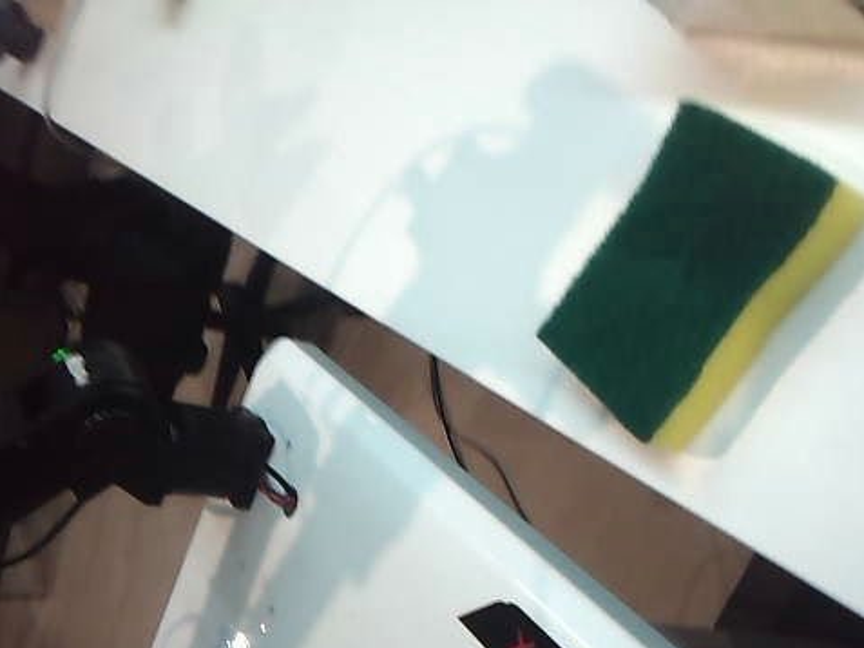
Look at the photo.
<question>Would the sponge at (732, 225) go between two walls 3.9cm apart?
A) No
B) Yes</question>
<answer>A</answer>
